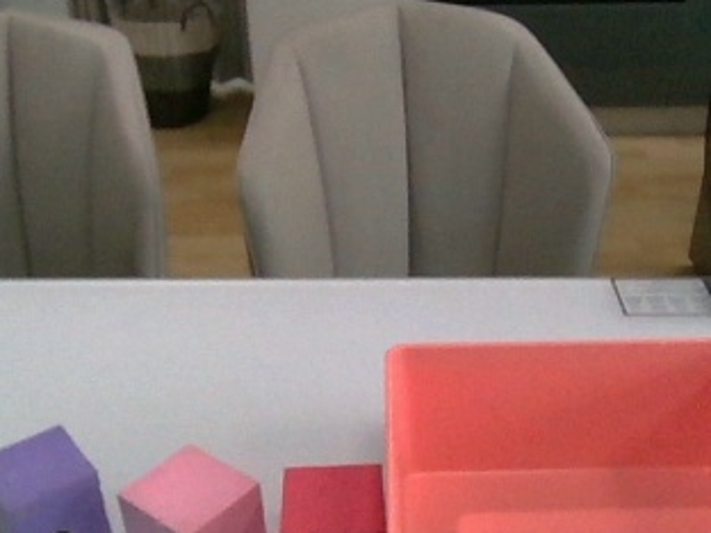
<question>Give a pixel on a pink bin, and its distance along the optical axis in cm.</question>
<answer>568,395, 59.8 cm</answer>
<question>Determine whether the point at 591,158 is located at a distance greater than 200 cm from the camera. (Y/N)</question>
<answer>N</answer>
<question>How much is the distance from the point at 413,121 to the point at 62,87 (cm)?</question>
<answer>42.0 cm</answer>
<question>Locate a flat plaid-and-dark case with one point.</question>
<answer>no flat plaid-and-dark case visible</answer>
